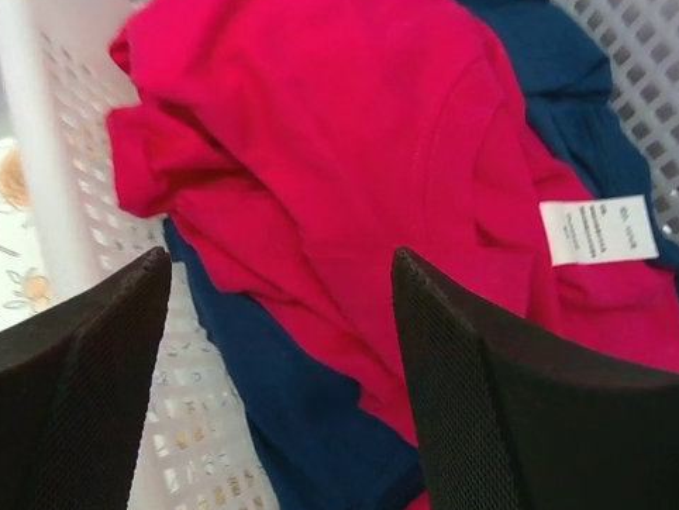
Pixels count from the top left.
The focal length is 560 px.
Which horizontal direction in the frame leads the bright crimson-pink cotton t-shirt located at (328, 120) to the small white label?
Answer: Right
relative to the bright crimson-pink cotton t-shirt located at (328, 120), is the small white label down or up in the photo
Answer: Down
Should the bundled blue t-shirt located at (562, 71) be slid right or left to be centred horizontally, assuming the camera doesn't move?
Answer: Left
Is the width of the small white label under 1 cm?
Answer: No
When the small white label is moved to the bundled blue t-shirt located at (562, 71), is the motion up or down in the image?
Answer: Up
